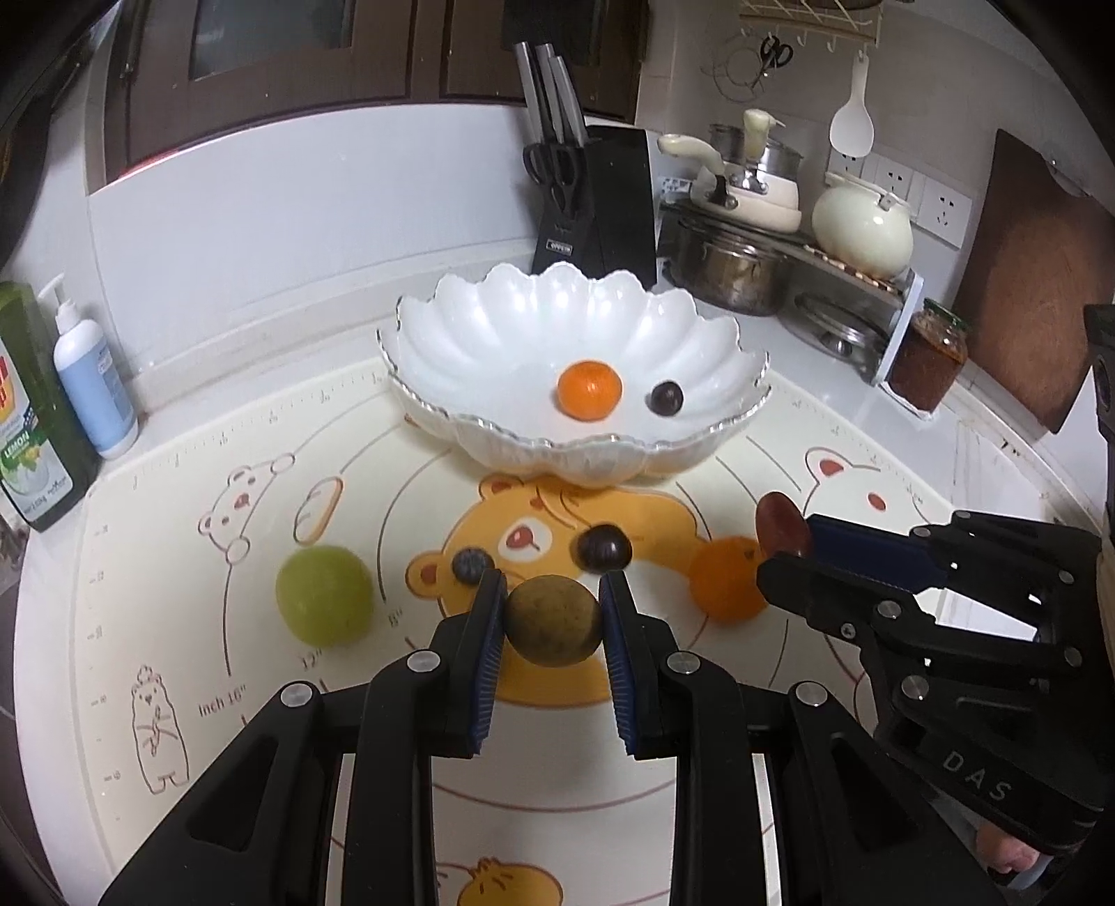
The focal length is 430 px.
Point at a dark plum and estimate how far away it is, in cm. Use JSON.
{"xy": [603, 548], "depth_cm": 21.5}
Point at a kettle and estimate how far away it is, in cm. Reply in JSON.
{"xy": [863, 234], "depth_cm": 38.1}
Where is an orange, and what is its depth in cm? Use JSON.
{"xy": [725, 577], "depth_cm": 19.1}
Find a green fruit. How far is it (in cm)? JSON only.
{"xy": [325, 594], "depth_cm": 15.8}
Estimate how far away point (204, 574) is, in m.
0.191
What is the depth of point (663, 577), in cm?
22.7
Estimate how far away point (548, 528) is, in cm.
24.6
